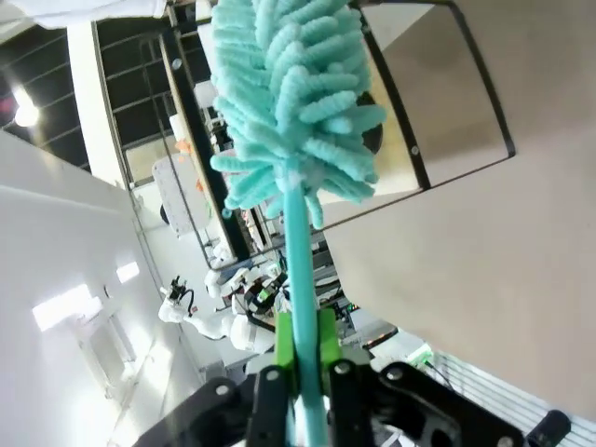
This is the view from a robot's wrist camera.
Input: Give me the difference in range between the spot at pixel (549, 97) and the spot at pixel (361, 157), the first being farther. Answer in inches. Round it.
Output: ~5 inches
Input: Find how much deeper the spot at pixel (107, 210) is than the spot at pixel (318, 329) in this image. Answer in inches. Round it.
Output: ~161 inches
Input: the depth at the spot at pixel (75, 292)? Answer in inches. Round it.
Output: ~100 inches
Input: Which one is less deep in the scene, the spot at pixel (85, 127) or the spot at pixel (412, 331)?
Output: the spot at pixel (412, 331)
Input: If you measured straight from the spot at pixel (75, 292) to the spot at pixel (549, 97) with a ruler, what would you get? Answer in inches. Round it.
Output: ~130 inches
